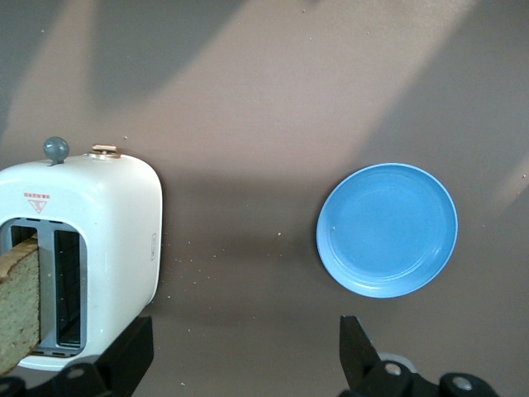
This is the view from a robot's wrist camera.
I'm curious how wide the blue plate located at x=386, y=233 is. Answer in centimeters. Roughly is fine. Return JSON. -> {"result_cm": 20}
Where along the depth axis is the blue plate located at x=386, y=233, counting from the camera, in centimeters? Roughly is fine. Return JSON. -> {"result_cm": 47}
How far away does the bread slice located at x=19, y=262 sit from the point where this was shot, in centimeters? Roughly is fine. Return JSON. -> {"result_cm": 29}
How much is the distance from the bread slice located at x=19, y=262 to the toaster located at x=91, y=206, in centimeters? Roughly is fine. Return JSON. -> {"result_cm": 8}
